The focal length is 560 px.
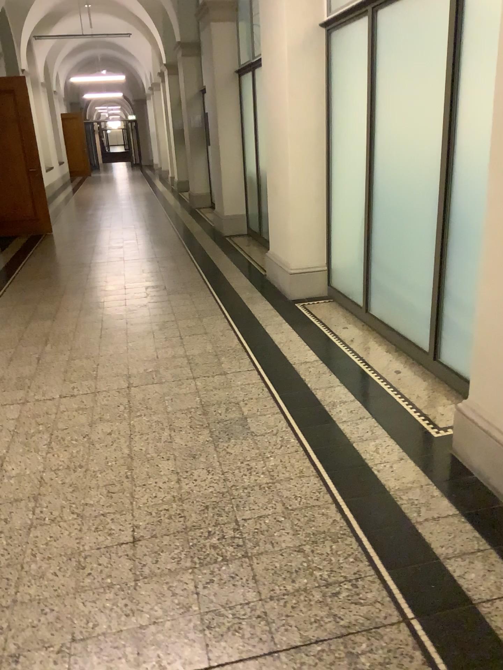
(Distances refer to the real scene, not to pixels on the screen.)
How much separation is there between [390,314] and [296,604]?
2519 millimetres

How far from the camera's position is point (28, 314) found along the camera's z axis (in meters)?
4.91

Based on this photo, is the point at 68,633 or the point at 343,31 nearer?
the point at 68,633

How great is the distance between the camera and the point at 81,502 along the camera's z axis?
7.74 ft

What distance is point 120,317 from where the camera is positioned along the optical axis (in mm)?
4684

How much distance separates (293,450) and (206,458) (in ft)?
1.36

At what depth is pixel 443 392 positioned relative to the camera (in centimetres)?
309

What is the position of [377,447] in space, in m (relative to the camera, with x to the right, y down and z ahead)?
(0.59, 0.54, 2.64)

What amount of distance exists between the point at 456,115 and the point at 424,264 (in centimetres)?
84

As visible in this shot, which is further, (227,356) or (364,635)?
(227,356)

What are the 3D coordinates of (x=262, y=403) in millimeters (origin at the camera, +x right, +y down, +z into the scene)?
(53, 395, 3141)

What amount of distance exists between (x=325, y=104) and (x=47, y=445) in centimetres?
344

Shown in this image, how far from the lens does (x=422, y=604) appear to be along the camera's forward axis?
5.78 ft

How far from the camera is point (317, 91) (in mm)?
4418

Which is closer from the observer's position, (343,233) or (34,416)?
(34,416)

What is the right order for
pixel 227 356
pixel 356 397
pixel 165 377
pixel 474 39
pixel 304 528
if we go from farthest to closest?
pixel 227 356 → pixel 165 377 → pixel 356 397 → pixel 474 39 → pixel 304 528

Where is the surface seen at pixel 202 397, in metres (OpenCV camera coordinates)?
(-0.29, 0.38, 3.23)

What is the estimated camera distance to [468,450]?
2.39m

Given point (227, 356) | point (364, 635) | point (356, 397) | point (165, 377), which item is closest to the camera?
point (364, 635)

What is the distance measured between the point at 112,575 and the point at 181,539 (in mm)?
280

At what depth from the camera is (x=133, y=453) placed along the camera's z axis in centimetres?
270

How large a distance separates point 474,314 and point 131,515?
1650 millimetres

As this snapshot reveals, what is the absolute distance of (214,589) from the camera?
188cm
